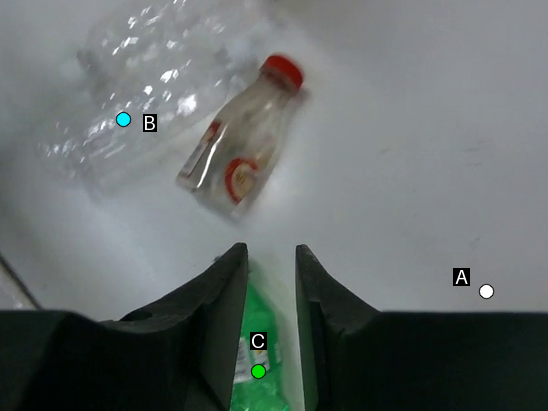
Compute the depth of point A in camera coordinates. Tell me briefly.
It's 30.3 centimetres away.
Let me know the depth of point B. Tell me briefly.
About 36.3 centimetres.
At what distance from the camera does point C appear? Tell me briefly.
Approximately 26.3 centimetres.
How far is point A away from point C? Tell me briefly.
Around 20.8 centimetres, point to point.
